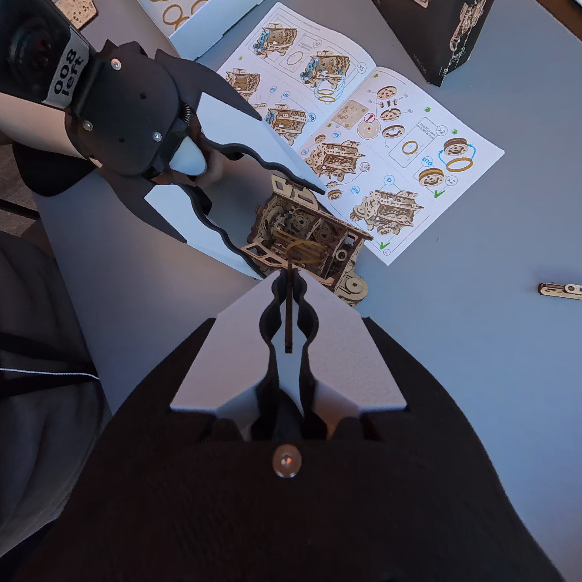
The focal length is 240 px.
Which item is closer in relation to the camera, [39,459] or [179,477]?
[179,477]

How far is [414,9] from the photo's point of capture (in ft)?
0.696

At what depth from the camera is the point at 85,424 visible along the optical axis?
0.880ft

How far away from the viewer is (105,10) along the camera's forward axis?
346 mm

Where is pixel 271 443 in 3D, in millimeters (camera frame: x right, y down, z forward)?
(-4, 33, 53)

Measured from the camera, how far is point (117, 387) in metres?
0.280

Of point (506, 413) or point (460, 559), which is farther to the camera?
point (506, 413)

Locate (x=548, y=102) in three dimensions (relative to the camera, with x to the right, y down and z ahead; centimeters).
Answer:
(22.5, -16.5, 21.4)

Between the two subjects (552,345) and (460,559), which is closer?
(460,559)

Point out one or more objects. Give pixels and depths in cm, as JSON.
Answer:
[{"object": "model", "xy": [315, 233], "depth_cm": 18.7}, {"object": "thin wooden stick", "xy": [288, 315], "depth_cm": 13.5}]

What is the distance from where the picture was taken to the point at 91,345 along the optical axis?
0.294m

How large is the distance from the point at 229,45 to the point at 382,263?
0.321m

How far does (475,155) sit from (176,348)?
0.943 feet

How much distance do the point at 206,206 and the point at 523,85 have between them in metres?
0.303

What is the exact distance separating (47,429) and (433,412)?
13.65 inches

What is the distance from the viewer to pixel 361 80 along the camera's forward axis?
253 mm

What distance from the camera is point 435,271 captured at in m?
0.221

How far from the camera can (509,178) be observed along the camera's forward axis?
0.215m
